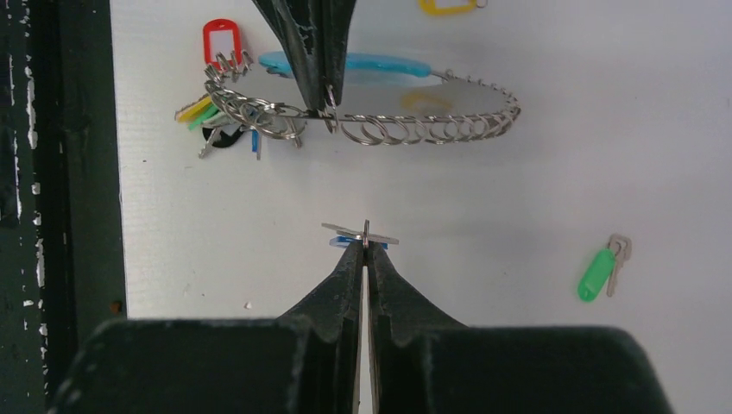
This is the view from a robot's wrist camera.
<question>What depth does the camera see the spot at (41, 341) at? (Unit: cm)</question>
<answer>about 21.0 cm</answer>
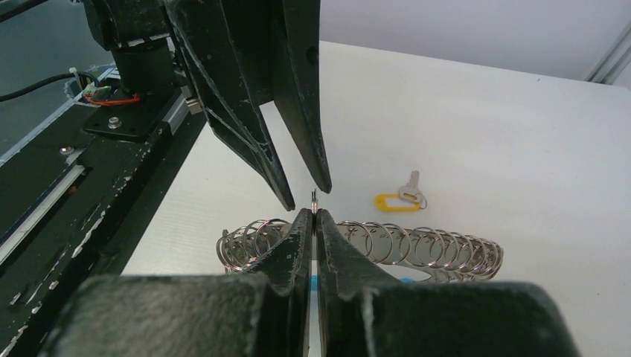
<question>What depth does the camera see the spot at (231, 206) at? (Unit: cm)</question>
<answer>about 30.9 cm</answer>
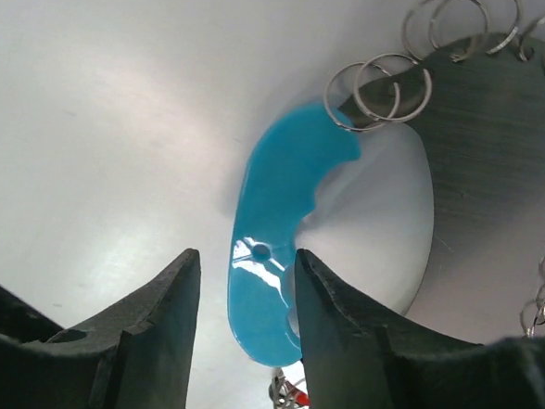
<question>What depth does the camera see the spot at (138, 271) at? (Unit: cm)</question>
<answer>about 18.8 cm</answer>
